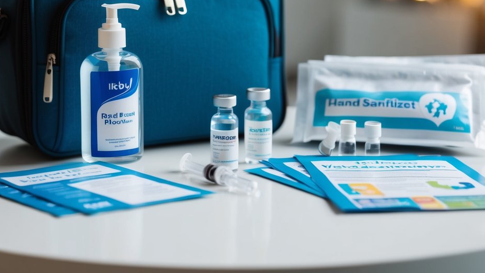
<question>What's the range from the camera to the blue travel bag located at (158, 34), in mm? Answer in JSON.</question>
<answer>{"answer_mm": 1085}</answer>
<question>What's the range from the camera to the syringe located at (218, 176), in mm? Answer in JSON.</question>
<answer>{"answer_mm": 951}</answer>
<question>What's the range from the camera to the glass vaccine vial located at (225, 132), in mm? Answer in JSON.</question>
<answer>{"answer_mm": 1004}</answer>
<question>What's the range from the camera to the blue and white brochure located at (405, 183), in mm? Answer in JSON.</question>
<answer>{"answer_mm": 948}</answer>
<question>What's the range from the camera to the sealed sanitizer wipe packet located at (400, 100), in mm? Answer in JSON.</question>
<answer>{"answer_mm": 1101}</answer>
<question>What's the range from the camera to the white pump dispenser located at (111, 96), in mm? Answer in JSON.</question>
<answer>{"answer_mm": 996}</answer>
